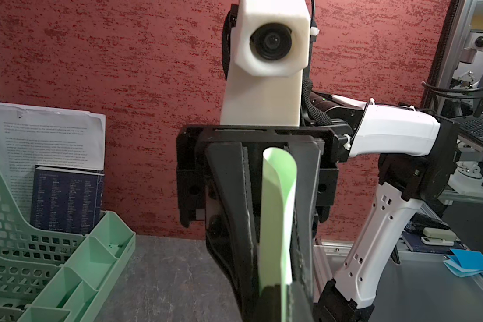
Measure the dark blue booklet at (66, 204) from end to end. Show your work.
True size ≈ 13.1 cm
Opposite edges: (64, 232), (69, 167)
Size in pixels = √((69 − 64)² + (232 − 167)²) = 65 px
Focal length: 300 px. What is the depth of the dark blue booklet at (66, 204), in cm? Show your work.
Depth = focal length × true size ÷ size in pixels = 300 × 13.1 ÷ 65 = 60.5 cm
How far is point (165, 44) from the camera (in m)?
0.653
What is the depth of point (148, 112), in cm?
69.6
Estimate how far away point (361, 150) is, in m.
0.331
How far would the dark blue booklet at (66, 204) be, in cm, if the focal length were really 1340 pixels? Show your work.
Depth = focal length × true size ÷ size in pixels = 1340 × 13.1 ÷ 65 = 270.1 cm
